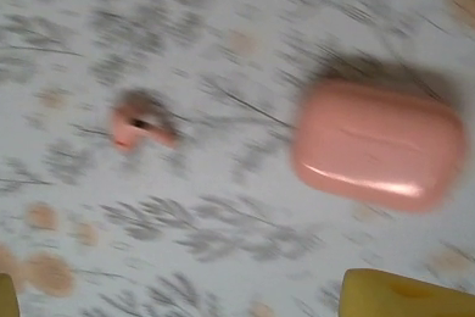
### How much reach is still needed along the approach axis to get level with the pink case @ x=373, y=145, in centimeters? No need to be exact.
8cm

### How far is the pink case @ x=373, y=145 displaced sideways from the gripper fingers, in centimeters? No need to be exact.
Right by 7cm

